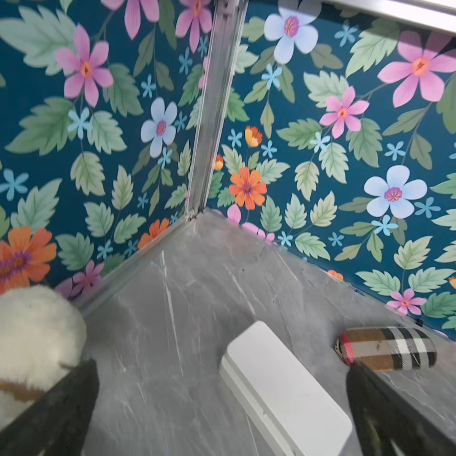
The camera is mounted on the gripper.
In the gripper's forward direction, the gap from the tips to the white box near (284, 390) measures 11.1 cm.
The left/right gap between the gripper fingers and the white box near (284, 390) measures 6.4 cm to the right.
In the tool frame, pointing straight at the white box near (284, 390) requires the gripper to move down.
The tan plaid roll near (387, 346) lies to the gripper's right.
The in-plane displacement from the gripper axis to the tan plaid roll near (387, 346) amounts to 23.4 cm to the right and 22.0 cm down.
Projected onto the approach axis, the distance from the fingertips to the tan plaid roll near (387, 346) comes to 19.5 cm.
